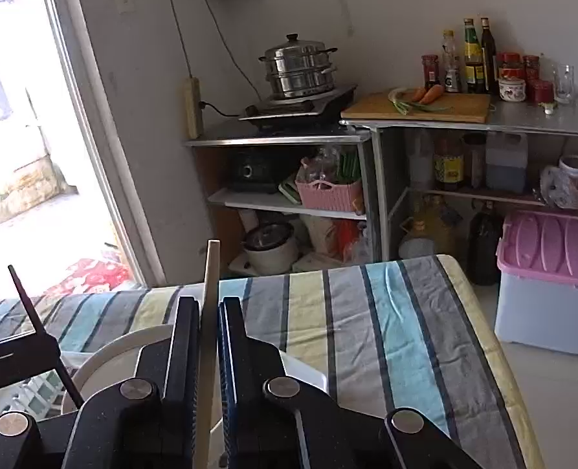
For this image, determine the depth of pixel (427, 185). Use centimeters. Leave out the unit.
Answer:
141.4
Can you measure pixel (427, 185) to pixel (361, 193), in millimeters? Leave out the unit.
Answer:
321
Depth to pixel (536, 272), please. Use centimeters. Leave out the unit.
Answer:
99.4
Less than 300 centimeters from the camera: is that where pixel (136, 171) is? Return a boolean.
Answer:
True
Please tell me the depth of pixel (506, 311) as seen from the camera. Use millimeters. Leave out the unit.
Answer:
1114
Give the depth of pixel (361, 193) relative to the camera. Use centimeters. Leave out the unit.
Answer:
127.1
